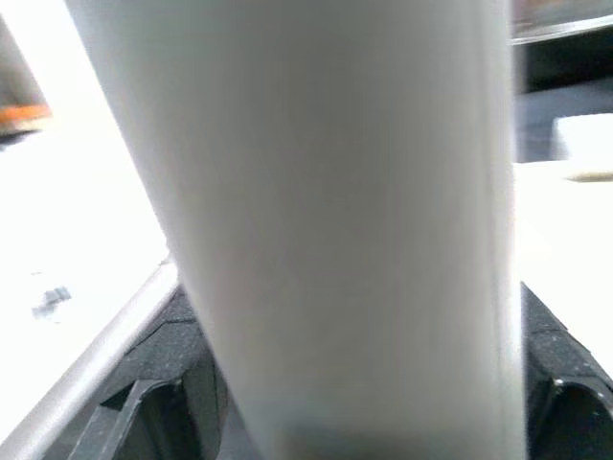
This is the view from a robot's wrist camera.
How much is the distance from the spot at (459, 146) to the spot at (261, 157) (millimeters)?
Looks like 21 mm.
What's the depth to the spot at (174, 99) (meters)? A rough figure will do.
Depth: 0.04 m.
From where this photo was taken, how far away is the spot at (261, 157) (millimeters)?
I'd say 40 mm.
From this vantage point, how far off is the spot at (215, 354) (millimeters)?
The depth is 62 mm.
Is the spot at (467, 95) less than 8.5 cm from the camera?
yes
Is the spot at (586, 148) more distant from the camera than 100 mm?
yes
